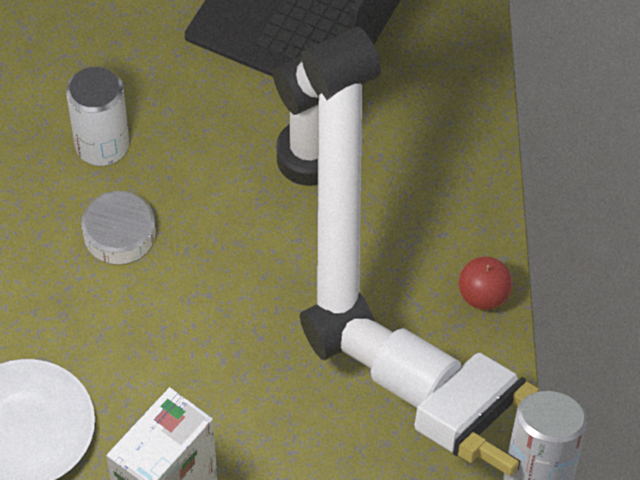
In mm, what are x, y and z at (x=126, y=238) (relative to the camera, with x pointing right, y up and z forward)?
(-225, 2, 2535)

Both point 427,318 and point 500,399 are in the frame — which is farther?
point 427,318

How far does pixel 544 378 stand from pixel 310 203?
74.6cm

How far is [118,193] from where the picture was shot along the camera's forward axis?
256.6cm

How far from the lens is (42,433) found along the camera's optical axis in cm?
243.9

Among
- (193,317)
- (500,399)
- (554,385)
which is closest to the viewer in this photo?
(500,399)

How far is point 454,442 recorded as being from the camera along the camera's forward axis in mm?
2315

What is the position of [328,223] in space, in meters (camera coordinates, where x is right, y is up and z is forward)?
(0.009, 0.018, 2.385)

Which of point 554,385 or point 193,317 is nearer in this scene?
point 193,317

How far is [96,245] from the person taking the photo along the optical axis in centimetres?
253.3

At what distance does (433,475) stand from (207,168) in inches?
18.95

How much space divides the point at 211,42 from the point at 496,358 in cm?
55.1

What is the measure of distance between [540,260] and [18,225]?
1.014 m

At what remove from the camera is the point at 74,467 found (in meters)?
2.423

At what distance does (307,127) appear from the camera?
253.4cm

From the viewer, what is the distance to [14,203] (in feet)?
8.527

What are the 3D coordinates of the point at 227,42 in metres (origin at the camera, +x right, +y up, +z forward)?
(-0.115, 0.246, 2.709)

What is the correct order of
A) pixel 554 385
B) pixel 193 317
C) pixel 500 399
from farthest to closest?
pixel 554 385
pixel 193 317
pixel 500 399

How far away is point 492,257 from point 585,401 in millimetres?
745

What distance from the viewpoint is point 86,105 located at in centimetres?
252.5

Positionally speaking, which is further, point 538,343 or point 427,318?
point 538,343

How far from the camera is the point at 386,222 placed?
259.1 centimetres

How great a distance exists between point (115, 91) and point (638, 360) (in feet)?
3.469
